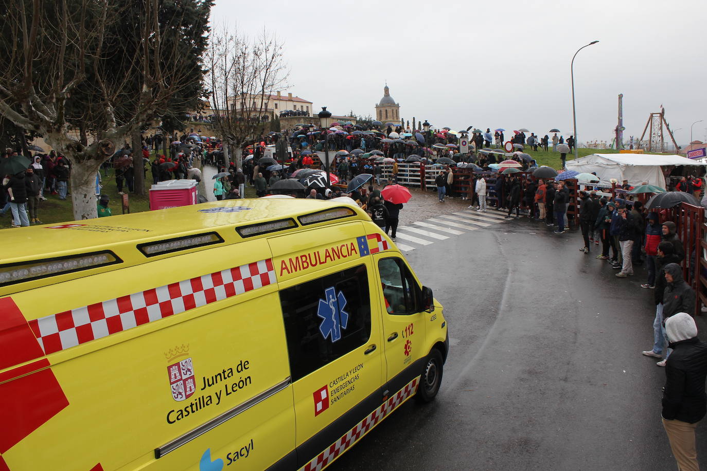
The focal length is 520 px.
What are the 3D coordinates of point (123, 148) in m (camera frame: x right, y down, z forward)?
(-11.20, -4.24, 25.16)

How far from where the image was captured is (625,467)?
5.04 metres

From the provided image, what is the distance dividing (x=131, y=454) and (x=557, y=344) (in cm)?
705

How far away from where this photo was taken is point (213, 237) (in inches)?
138

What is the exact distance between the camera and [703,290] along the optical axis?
9.70 metres

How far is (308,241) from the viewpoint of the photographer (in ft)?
14.0

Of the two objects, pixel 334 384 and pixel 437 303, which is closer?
pixel 334 384

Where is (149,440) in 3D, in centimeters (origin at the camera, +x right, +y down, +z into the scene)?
(-115, 116, 292)

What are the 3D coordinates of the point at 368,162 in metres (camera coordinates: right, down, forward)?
(0.92, -4.58, 32.56)

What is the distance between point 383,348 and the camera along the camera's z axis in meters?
5.11

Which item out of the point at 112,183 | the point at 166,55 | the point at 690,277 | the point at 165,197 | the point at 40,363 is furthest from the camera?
the point at 112,183

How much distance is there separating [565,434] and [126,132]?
32.9 feet

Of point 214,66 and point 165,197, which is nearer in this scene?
point 165,197

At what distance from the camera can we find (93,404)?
264 centimetres

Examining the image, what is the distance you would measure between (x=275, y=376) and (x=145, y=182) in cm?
2479

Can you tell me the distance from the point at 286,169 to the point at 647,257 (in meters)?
18.3

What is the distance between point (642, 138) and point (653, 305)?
4350 cm

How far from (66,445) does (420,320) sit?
3959 mm

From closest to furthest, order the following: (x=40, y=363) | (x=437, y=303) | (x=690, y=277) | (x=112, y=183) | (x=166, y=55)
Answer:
(x=40, y=363) < (x=437, y=303) < (x=690, y=277) < (x=166, y=55) < (x=112, y=183)

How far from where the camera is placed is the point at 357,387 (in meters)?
4.76

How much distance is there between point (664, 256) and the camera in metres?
7.60

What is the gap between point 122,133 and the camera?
1097 cm
